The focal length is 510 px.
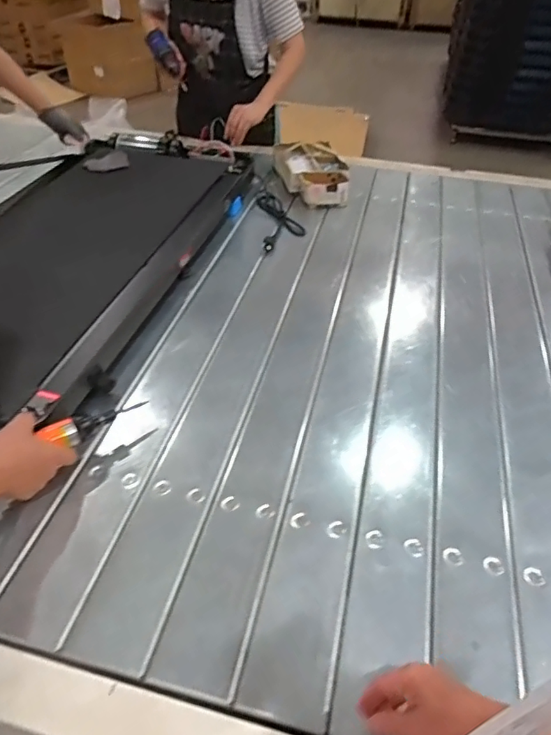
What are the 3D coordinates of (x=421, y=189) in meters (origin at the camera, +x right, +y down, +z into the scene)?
(0.460, -0.560, 1.604)

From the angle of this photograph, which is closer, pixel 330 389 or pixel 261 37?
pixel 330 389

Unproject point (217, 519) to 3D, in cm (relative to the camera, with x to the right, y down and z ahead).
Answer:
(-7.8, 20.7, 69.3)

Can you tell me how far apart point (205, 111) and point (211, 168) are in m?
0.38

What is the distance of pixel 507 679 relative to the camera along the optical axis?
1.803 ft

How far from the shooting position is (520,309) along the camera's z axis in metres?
1.12

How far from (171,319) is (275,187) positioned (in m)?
0.67

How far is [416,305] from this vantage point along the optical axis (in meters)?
1.10

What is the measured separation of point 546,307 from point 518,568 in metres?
0.66

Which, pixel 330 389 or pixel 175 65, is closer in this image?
pixel 330 389

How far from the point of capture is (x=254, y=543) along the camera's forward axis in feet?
2.16

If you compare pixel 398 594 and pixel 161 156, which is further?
pixel 161 156

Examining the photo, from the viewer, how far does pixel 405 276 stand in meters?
1.19

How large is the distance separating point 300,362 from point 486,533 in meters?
0.42

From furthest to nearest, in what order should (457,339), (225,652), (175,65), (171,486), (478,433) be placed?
1. (175,65)
2. (457,339)
3. (478,433)
4. (171,486)
5. (225,652)

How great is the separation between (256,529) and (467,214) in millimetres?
1174

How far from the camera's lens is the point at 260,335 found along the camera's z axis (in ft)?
3.34

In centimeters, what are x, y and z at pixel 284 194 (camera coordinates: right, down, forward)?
(2.5, -50.9, 150.5)

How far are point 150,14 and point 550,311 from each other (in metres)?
1.53

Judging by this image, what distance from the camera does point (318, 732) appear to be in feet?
1.70

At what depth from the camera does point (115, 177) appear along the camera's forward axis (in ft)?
4.54

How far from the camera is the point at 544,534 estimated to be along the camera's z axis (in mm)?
689

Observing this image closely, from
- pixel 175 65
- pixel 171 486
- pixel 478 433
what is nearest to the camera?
pixel 171 486
